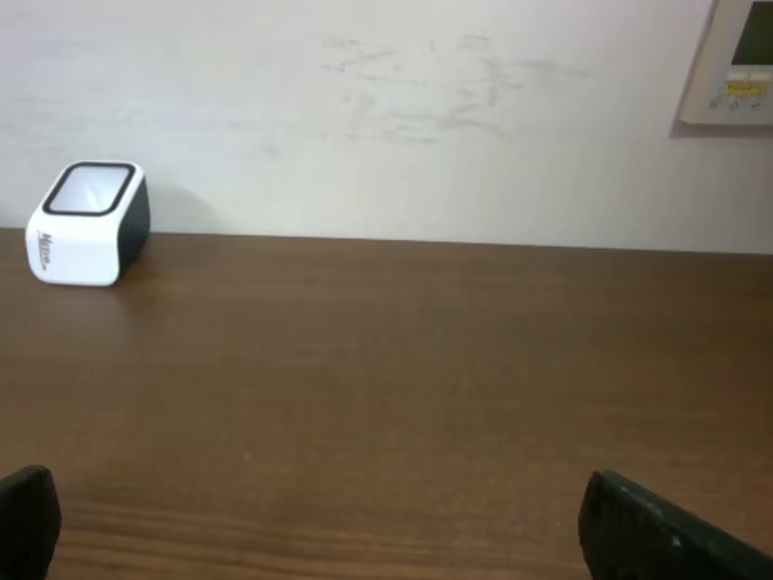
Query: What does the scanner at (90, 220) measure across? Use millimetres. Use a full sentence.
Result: The scanner at (90, 220) is approximately 118 millimetres in width.
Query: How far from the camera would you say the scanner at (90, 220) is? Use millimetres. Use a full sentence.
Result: In this image, the depth of the scanner at (90, 220) is roughly 503 millimetres.
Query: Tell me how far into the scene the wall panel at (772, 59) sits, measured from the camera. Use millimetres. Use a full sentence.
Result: The camera sees the wall panel at (772, 59) at a depth of 496 millimetres.
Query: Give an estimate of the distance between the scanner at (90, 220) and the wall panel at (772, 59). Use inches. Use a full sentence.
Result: The scanner at (90, 220) and the wall panel at (772, 59) sit about 25.6 inches from each other.
